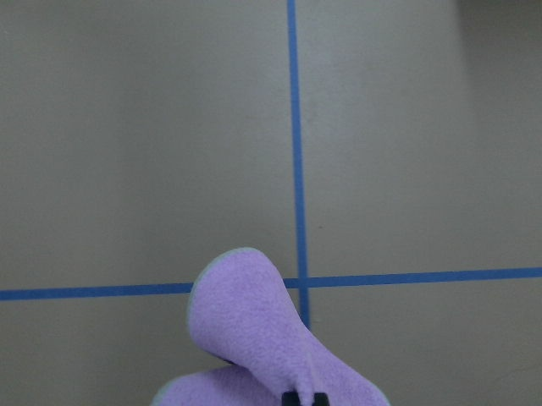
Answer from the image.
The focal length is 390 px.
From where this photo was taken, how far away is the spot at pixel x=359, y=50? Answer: 46.9 cm
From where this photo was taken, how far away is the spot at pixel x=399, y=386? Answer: 37.5 cm
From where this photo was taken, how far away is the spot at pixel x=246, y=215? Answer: 41.5 cm
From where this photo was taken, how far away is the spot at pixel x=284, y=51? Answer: 46.7 cm
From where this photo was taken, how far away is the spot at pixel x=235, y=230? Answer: 41.1 cm
